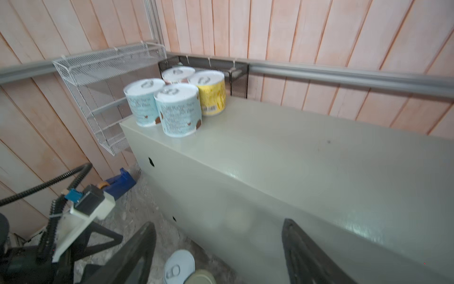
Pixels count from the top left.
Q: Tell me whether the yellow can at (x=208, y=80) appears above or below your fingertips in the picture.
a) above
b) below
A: a
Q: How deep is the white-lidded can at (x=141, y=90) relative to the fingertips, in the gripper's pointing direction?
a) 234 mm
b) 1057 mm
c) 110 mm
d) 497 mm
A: a
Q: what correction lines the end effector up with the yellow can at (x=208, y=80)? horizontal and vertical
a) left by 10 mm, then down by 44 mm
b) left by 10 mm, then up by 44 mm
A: b
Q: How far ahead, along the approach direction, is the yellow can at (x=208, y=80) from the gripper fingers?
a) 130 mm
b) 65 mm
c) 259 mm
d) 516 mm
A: c
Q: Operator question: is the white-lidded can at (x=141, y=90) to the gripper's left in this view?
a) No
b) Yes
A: b
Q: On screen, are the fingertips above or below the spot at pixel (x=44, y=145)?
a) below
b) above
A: a
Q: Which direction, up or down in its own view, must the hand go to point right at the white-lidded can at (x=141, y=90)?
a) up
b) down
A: a
